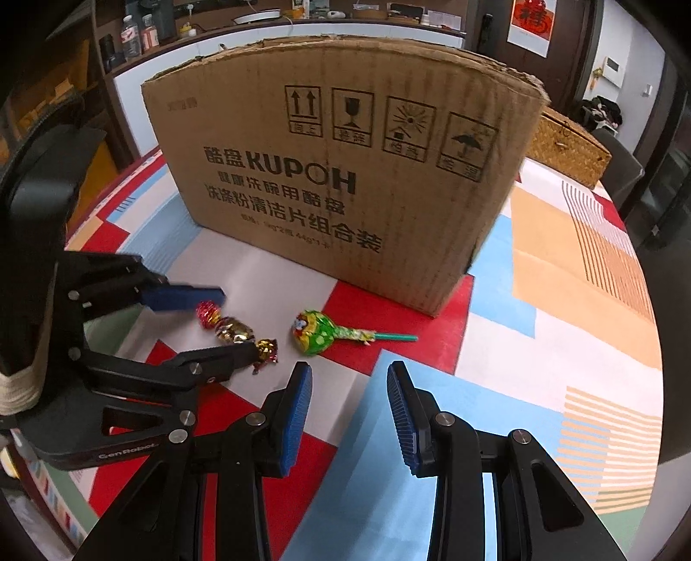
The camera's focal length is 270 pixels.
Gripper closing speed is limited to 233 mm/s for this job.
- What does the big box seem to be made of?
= Brown cardboard
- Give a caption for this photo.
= Robot grippers reach over a colorful table holding wrapped candies and a large box.
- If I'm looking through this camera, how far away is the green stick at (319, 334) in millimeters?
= 148
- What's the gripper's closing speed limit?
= The gripper's closing speed limit is 233 mm/s.
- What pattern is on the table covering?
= Colorful patchwork blocks, some with stripes
